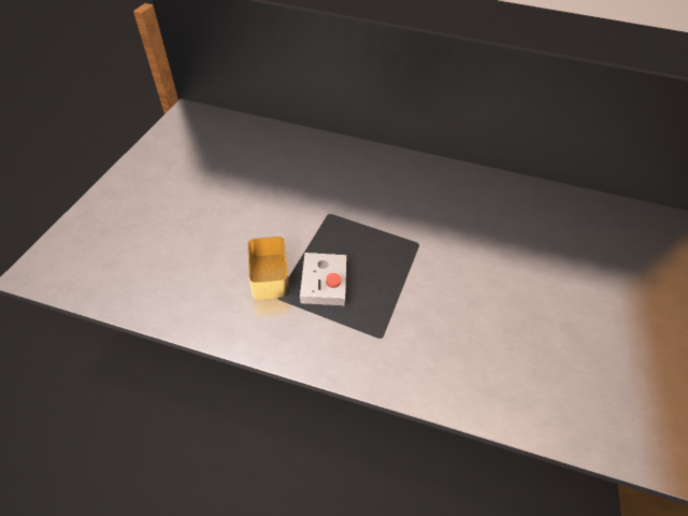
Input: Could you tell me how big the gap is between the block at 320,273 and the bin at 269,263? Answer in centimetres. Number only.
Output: 3
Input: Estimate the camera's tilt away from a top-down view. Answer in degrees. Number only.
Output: 39
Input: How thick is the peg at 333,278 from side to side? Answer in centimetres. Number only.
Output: 4
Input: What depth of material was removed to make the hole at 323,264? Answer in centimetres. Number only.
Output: 2
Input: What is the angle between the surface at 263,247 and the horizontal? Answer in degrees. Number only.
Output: 90
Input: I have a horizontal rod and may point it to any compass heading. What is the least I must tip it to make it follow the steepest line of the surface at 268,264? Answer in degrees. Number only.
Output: 0
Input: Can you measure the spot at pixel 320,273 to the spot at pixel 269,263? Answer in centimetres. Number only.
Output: 16
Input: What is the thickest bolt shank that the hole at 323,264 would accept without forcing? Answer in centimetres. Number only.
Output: 3
